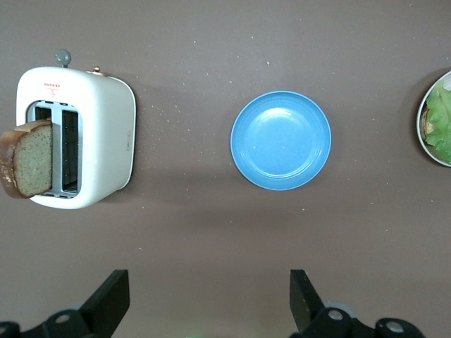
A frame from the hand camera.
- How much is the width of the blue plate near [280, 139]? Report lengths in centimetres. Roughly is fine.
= 20
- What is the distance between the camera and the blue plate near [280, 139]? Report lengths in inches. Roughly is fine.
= 22
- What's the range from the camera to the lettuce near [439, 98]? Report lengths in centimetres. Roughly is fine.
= 51
